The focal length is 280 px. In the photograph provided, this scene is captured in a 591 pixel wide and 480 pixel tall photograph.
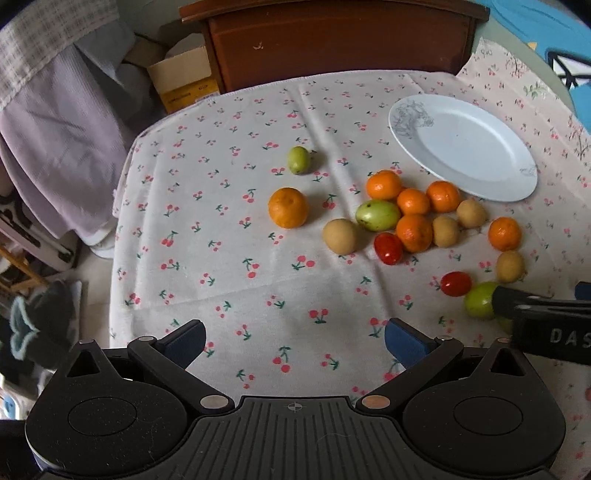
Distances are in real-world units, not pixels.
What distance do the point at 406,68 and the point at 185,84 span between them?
424 millimetres

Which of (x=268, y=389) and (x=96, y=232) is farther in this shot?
(x=96, y=232)

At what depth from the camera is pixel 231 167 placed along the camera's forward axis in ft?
0.953

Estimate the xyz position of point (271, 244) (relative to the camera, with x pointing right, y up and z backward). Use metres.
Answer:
(-0.021, 0.009, -0.235)

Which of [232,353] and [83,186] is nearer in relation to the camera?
[232,353]

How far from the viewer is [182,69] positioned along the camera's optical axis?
0.417 m

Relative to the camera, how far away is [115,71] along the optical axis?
338mm

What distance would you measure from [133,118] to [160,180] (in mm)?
301

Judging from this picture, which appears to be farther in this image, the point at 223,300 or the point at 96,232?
the point at 96,232

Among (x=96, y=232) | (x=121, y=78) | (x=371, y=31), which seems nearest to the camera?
(x=371, y=31)

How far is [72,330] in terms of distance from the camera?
539 millimetres

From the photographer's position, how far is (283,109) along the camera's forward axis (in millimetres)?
336

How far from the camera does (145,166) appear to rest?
31.0cm

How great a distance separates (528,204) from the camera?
23.2 centimetres

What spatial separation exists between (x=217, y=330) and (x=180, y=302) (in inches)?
1.66

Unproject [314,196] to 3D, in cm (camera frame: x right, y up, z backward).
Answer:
(1.7, 5.5, -25.8)

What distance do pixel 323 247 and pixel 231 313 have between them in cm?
9.2

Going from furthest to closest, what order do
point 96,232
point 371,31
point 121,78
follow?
point 96,232, point 121,78, point 371,31

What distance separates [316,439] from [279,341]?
147 mm

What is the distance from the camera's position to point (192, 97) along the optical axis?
48.9 cm

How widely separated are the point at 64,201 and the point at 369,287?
0.598 m

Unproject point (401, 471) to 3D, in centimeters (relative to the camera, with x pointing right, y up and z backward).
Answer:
(2.0, -4.1, -3.7)

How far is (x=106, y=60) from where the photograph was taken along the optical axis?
1.039 ft
